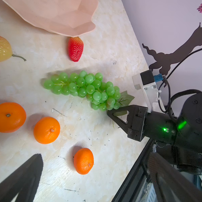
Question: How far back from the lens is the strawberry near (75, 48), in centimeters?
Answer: 26.9cm

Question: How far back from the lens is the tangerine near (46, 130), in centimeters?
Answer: 18.3cm

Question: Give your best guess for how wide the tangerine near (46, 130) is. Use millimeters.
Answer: 40mm

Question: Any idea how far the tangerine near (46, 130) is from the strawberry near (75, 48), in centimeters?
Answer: 18.3cm

